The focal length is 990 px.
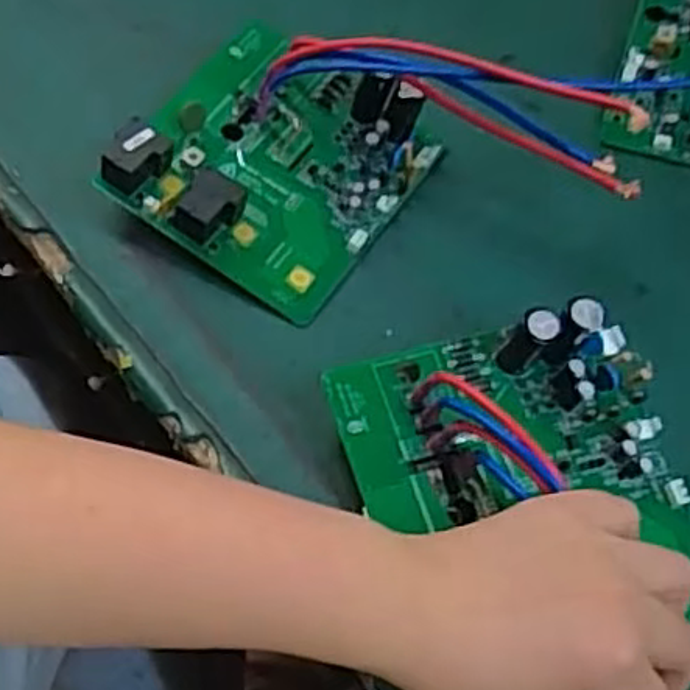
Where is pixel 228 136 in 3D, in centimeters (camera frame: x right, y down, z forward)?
(-6.7, -11.7, 56.0)

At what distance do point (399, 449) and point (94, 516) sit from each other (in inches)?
6.39

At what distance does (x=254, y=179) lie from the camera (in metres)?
0.545

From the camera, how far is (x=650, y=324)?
53.5 cm

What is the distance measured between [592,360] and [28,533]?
0.886ft

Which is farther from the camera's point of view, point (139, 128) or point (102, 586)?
point (139, 128)

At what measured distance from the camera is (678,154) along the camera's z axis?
601 mm

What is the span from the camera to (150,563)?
1.082ft

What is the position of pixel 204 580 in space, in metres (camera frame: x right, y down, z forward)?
(-0.048, 0.081, 0.333)

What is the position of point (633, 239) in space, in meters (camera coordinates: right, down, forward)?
(0.152, -0.056, 0.566)

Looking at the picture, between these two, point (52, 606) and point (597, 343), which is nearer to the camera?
point (52, 606)

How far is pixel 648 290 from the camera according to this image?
0.549 m

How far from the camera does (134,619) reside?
0.337 meters

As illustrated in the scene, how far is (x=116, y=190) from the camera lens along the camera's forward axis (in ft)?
1.711

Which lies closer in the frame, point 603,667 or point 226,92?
point 603,667

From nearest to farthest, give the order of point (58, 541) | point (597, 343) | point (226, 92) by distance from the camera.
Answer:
point (58, 541) < point (597, 343) < point (226, 92)

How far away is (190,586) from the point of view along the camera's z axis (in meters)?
0.332

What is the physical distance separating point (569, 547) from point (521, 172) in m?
0.284

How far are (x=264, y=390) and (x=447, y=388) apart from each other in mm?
108

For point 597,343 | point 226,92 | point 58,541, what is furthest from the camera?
point 226,92

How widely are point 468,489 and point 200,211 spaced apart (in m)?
0.195

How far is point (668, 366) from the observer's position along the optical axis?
518 millimetres

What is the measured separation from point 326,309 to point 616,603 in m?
0.226
